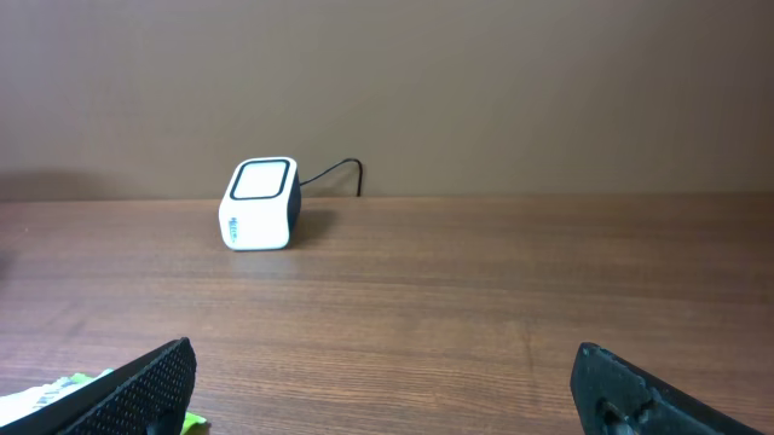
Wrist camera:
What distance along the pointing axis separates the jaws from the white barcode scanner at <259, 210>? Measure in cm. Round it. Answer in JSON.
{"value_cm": 37}
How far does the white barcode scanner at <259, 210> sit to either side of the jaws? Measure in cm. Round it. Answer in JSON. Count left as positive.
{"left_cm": 16}
